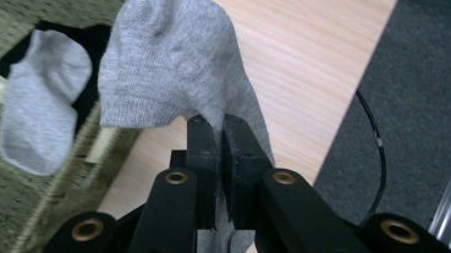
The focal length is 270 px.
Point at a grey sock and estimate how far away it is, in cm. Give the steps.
Location: (48, 77)
Edges: (24, 168), (60, 34)
Size in the image = √((60 − 24)² + (168 − 34)²) = 139 px
Actual size ≈ 14.1 cm
Distance = focal length × actual size / size in the image = 270 × 14.1 / 139 = 27.4 cm
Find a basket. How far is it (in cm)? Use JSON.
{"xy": [1, 208], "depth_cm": 29.3}
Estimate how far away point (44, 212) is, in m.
0.180
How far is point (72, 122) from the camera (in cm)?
25.8
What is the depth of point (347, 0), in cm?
31.8
